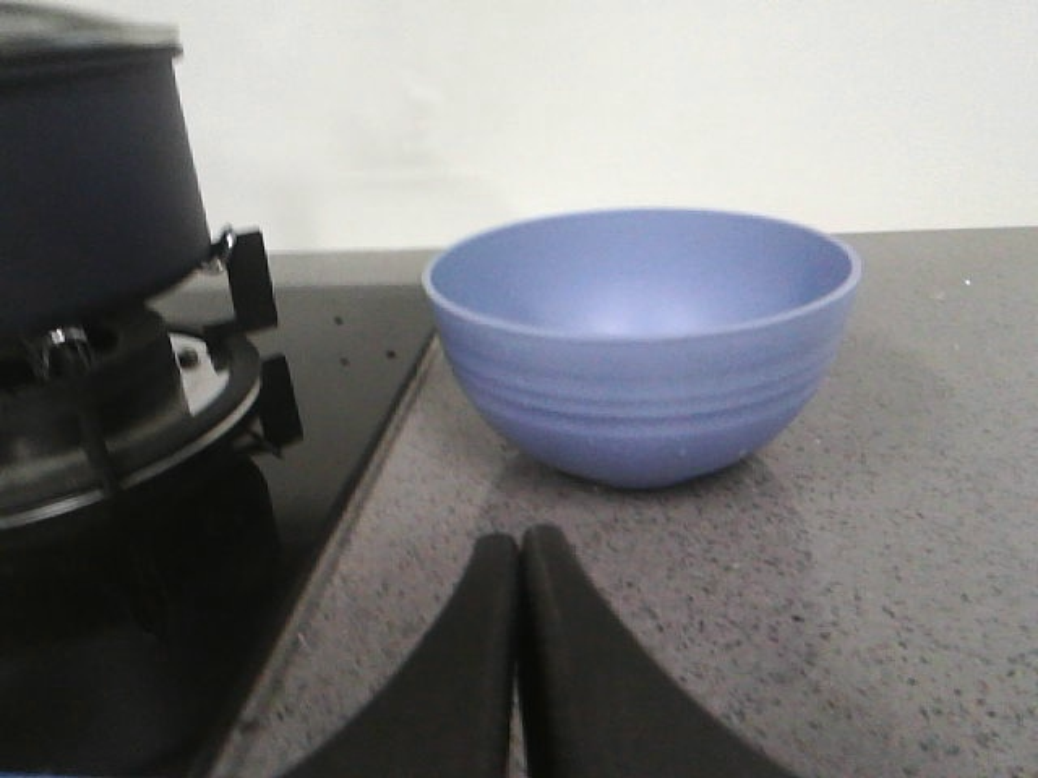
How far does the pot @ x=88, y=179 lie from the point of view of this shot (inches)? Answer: The camera is 10.5 in from the pot @ x=88, y=179.
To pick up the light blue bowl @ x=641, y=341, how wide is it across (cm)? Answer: Approximately 12.2 cm.
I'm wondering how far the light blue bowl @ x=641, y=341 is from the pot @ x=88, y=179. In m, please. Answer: I get 0.193 m.
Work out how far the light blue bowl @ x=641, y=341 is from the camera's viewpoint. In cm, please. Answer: 21.5 cm from the camera.
